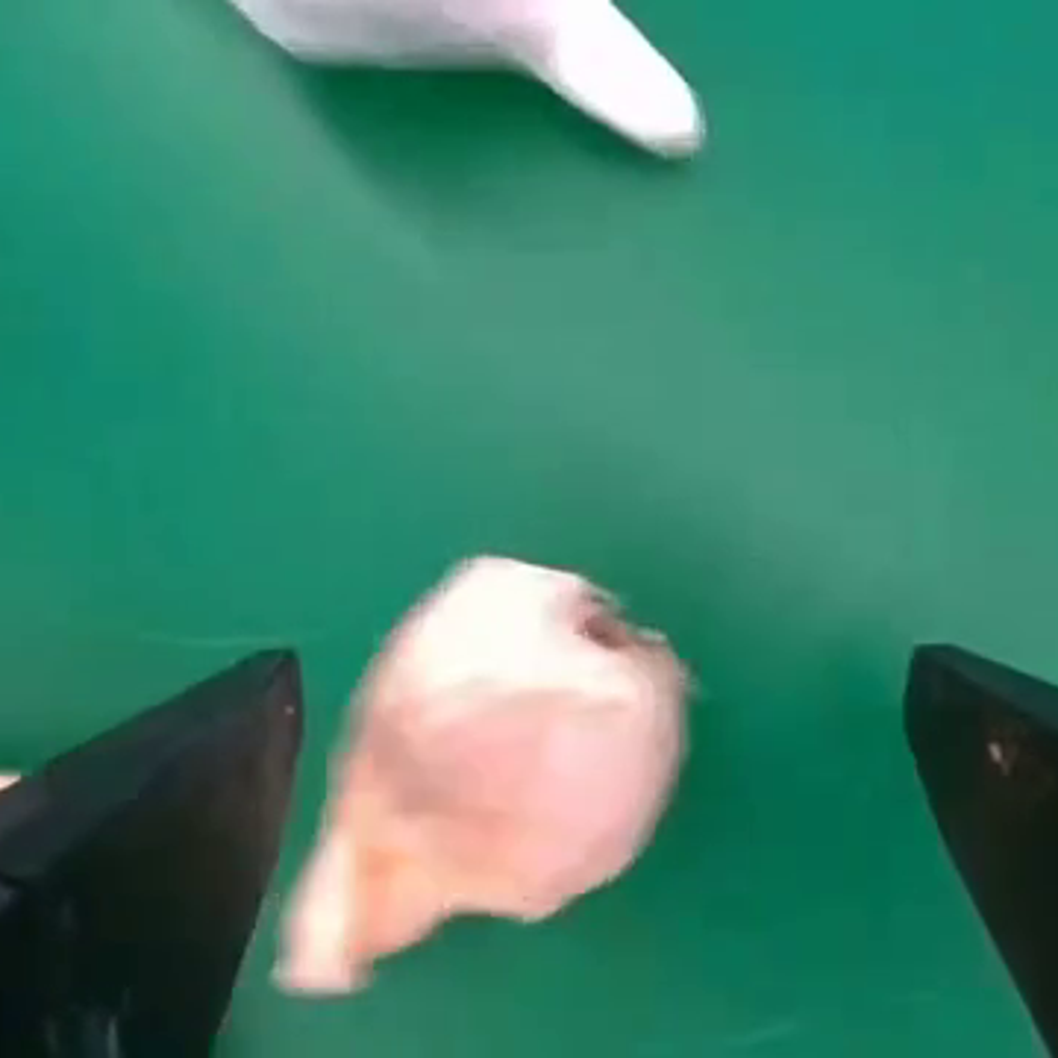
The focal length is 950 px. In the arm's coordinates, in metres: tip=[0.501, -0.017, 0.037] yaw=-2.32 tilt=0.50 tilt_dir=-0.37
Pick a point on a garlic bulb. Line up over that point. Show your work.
Garlic bulb: at (486, 750)
Where the gripper would land: (599, 686)
Error right in the image ≈ -0.012 m
Error up in the image ≈ -0.007 m
Image right, in the arm's axes = (cos(yaw), sin(yaw)) = (cos(-2.32), sin(-2.32)) = (-0.681, -0.732)
Image up, in the arm's axes = (-sin(yaw), cos(yaw)) = (0.732, -0.681)
Move = error right × image right + error up × image up = -0.012 × (-0.681, -0.732) + (-0.007) × (0.732, -0.681) = (0.003, 0.014) m
New position = tip + move = (0.501, -0.017) + (0.003, 0.014) = (0.504, -0.003) m
Distance to move = √(0.003² + 0.014²) = 0.014 m
Lined up already (within 0.02 m)? 0.014 < 0.02, so yes
